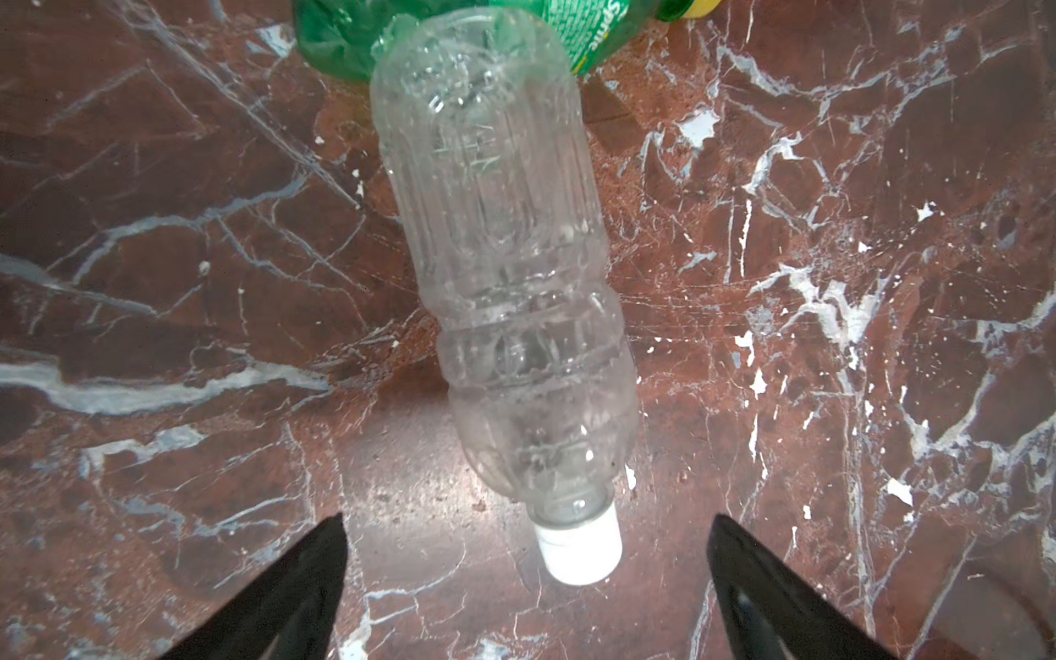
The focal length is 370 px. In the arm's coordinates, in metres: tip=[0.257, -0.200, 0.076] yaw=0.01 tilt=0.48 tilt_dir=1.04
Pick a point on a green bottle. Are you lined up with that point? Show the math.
Green bottle: pixel (337, 34)
Spot straight below the gripper: (507, 505)
Gap right in the image ~ -0.045 m
Gap up in the image ~ 0.126 m
Image right, in the arm's axes = (cos(yaw), sin(yaw)) = (cos(0.01), sin(0.01)) = (1.000, 0.010)
Image up, in the arm's axes = (-sin(yaw), cos(yaw)) = (-0.010, 1.000)
Move = gap right * image right + gap up * image up = -0.045 * (1.000, 0.010) + 0.126 * (-0.010, 1.000) = (-0.046, 0.126) m
New position = tip + move = (0.257, -0.200) + (-0.046, 0.126) = (0.211, -0.074) m
Length of the move = sqrt((-0.046)**2 + 0.126**2) = 0.134 m
Lined up (within 0.02 m)? 0.134 >= 0.02, so no
